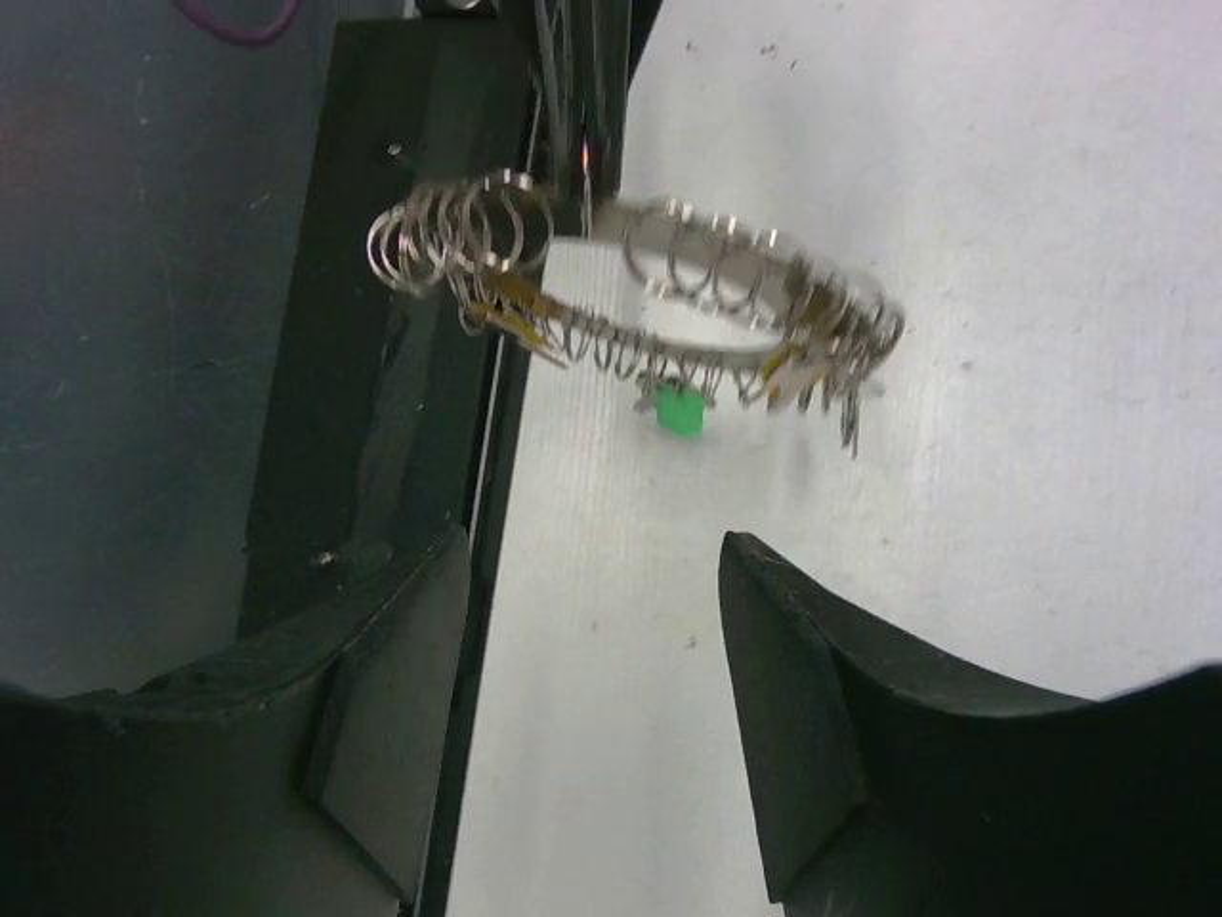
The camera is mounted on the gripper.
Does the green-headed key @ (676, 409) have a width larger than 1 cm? Yes
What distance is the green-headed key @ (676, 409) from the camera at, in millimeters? 383 mm
